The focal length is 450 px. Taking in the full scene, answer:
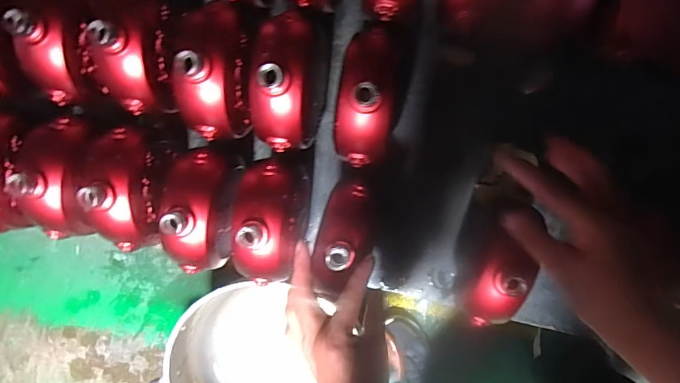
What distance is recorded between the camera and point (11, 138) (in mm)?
522

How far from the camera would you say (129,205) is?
49.0cm

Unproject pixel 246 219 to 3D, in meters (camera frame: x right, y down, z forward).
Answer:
(-0.093, 0.028, 0.464)

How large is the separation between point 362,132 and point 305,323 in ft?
0.637

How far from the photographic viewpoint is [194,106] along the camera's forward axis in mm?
479

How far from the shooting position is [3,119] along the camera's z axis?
52.1 cm

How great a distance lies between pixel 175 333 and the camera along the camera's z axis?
2.394 ft

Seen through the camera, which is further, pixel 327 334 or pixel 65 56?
pixel 65 56

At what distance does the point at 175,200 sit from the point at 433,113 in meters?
0.317

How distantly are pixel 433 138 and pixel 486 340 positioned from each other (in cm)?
48.6

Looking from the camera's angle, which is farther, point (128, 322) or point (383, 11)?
point (128, 322)

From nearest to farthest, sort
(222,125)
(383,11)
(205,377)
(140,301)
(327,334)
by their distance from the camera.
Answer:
(327,334), (383,11), (222,125), (205,377), (140,301)

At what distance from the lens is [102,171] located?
478 mm

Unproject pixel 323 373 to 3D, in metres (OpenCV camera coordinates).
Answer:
(-0.013, 0.156, 0.387)

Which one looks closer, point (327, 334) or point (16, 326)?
point (327, 334)

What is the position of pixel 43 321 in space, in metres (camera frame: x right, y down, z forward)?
(-0.629, 0.279, 0.998)

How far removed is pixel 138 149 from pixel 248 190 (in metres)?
0.125

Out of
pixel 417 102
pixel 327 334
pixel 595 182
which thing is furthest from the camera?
pixel 417 102

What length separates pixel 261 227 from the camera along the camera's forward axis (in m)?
0.460

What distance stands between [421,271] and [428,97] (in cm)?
22.2

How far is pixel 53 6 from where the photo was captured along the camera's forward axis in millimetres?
454

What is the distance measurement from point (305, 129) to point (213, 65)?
108 mm

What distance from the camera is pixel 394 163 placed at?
0.577 metres
